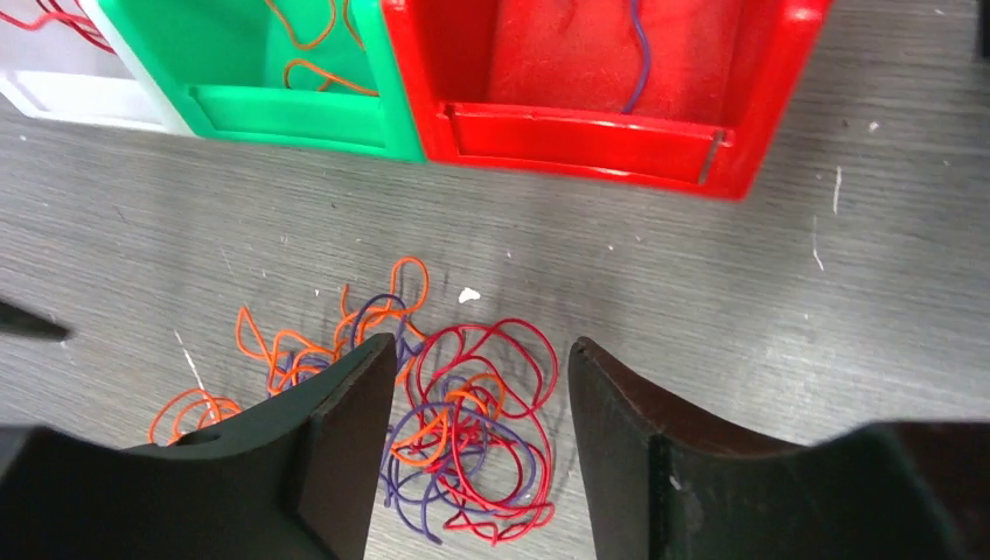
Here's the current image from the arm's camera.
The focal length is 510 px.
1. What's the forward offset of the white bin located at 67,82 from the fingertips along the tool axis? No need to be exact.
153 mm
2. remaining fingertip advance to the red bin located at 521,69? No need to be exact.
130 mm
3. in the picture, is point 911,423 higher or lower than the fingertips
lower
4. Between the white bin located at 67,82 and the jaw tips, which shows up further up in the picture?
the white bin located at 67,82
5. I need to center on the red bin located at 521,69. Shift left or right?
right
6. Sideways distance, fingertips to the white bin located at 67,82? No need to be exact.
204 mm left
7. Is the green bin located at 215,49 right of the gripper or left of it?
left
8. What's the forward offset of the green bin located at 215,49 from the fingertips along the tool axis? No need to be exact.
147 mm
